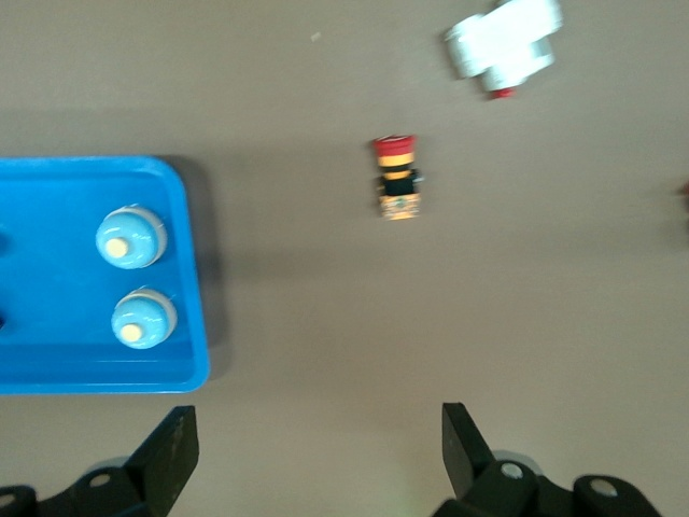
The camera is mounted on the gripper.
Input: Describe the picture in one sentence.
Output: Two black gripper jaws are above a plain grey-beige surface with a blue tray holding two light blue round items, a small red, yellow and black part, and a blurry white object.
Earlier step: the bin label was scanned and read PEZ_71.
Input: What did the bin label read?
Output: PEZ_71
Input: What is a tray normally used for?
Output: Holding or carrying items
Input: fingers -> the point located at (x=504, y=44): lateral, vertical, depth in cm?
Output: right 14.6 cm, up 21.9 cm and forward 21.1 cm
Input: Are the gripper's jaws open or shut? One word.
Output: Open
